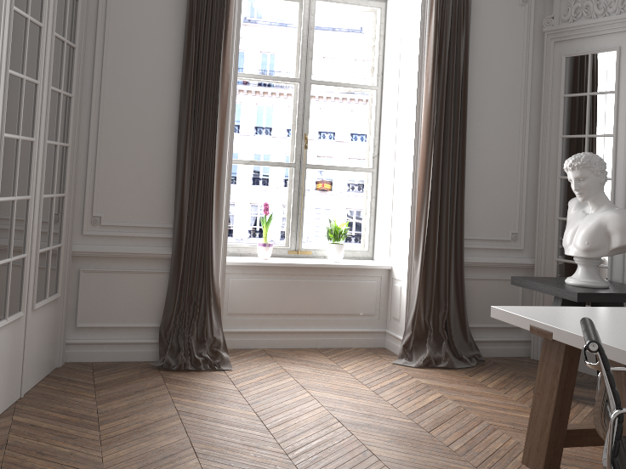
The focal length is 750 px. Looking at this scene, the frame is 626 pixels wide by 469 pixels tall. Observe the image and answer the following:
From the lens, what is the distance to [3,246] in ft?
13.0

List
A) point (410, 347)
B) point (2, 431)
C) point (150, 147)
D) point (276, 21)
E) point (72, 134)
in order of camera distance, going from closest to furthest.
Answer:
point (2, 431) < point (72, 134) < point (150, 147) < point (410, 347) < point (276, 21)

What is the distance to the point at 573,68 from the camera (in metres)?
6.03

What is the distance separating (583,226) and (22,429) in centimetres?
371

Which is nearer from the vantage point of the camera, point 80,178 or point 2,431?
point 2,431

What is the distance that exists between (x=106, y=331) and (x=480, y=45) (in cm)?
371

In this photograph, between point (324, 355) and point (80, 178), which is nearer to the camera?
point (80, 178)

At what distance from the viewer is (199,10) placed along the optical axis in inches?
210

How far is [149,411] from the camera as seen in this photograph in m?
4.38

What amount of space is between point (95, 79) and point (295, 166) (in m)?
1.92

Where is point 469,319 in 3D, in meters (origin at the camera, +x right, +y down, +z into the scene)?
(1.27, 0.68, 6.31)

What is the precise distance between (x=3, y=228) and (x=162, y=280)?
170 centimetres

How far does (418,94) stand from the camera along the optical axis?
6004 millimetres

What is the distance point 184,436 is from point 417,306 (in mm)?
2481

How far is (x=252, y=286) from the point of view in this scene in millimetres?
6084

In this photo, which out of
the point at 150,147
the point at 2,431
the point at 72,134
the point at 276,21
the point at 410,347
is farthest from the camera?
the point at 276,21

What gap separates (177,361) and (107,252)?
0.91 meters

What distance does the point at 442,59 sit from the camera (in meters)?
5.92

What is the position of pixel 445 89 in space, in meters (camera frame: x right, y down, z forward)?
(1.05, -1.15, 5.93)

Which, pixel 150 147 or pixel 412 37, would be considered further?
pixel 412 37

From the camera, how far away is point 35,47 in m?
4.15

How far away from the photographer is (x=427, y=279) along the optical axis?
19.8 ft

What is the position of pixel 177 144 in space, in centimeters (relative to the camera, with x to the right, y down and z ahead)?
(-99, -65, 541)
